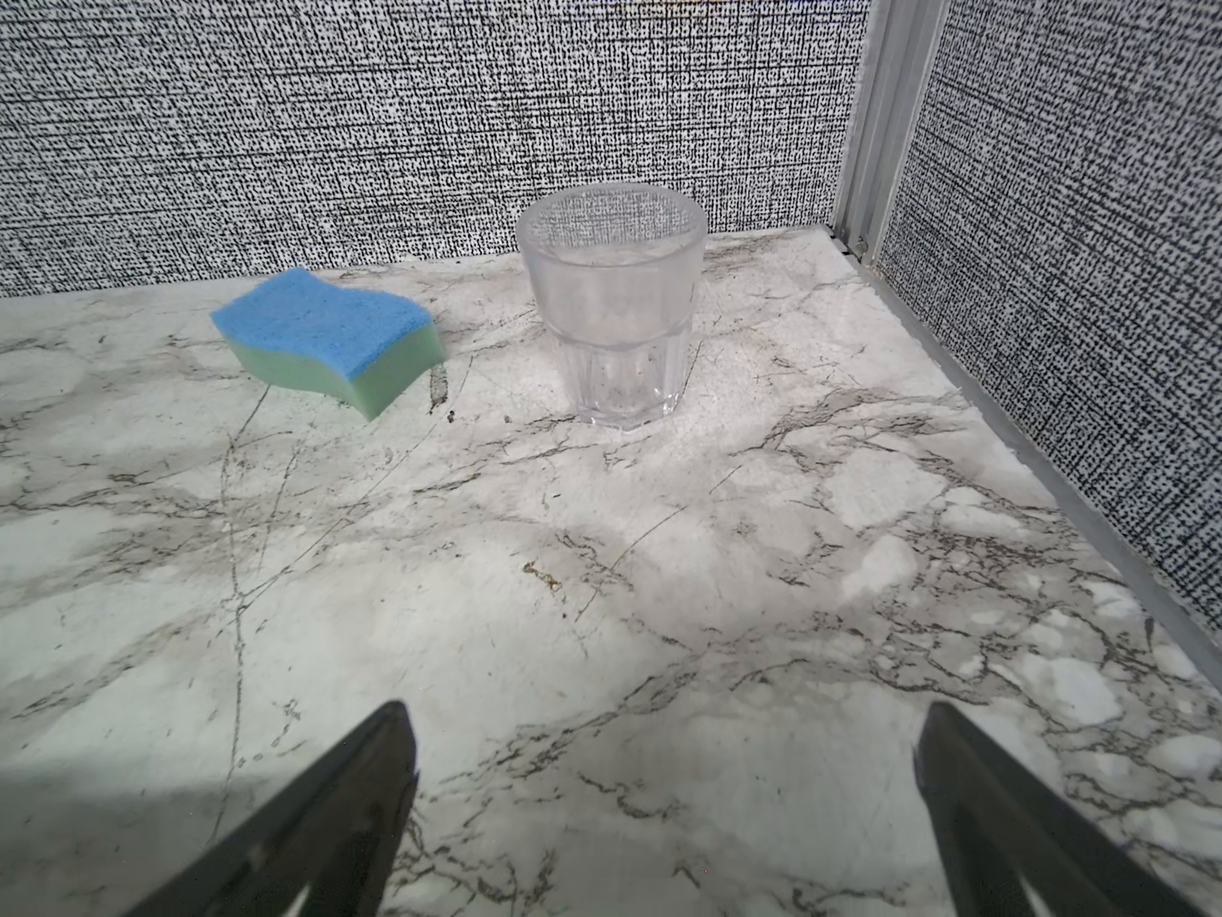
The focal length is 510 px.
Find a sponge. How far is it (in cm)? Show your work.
Position in the image: (327, 338)
Opposite edges: (230, 303), (423, 371)
Apparent size = √((423 − 230)² + (371 − 303)²) = 205 px
True size ≈ 11.4 cm
Distance from the camera = focal length × true size ÷ apparent size = 510 × 11.4 ÷ 205 = 28.4 cm
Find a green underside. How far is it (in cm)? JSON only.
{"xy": [413, 354], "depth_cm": 28.5}
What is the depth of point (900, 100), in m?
0.396
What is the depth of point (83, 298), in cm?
35.5
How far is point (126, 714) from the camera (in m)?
0.174
